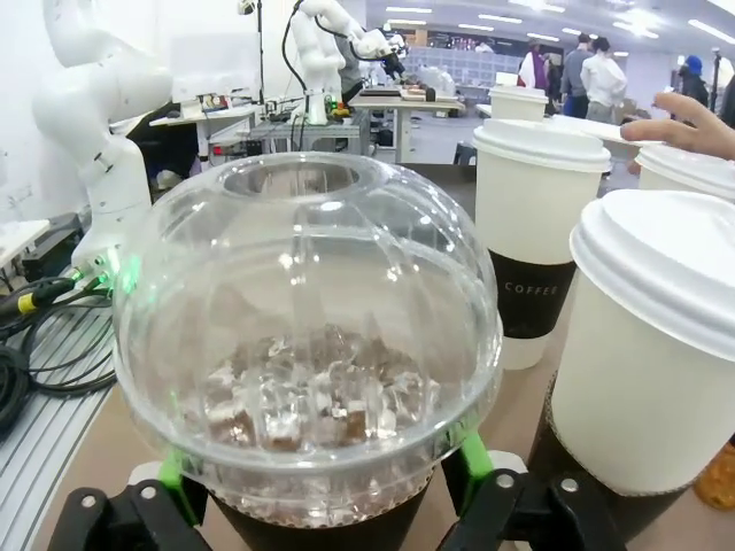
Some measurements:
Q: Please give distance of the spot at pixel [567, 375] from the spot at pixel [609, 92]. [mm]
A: 4823 mm
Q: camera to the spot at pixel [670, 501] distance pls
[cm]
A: 10.8 cm
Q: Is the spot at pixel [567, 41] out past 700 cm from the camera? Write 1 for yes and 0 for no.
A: 0
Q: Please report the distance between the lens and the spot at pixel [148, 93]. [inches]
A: 21.6 in
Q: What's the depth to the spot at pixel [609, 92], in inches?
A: 142.6 in
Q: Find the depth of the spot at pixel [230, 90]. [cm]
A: 203.8 cm
